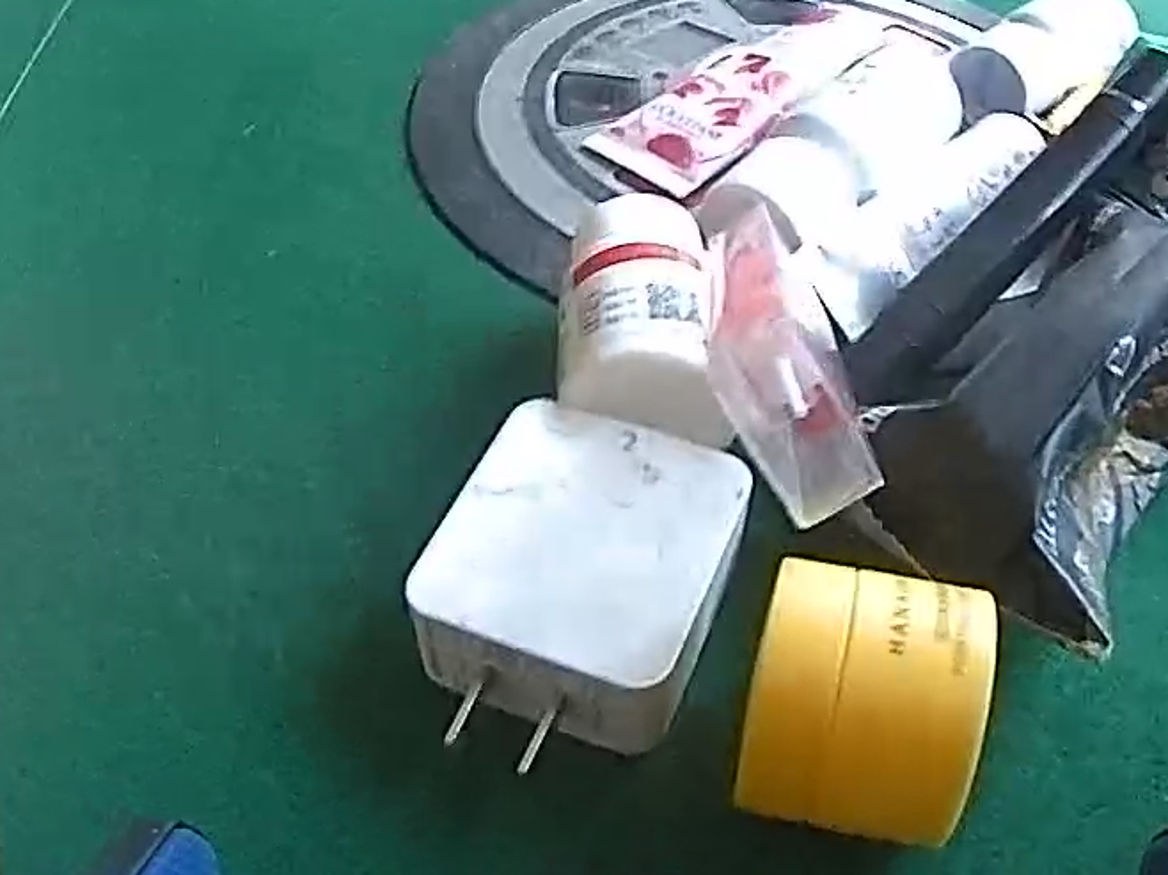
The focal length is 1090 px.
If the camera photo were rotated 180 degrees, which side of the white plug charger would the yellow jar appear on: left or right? left
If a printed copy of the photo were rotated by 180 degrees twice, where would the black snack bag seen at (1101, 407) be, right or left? right
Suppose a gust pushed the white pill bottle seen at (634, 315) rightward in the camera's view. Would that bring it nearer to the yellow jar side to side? yes
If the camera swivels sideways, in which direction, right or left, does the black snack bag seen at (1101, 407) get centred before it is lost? right
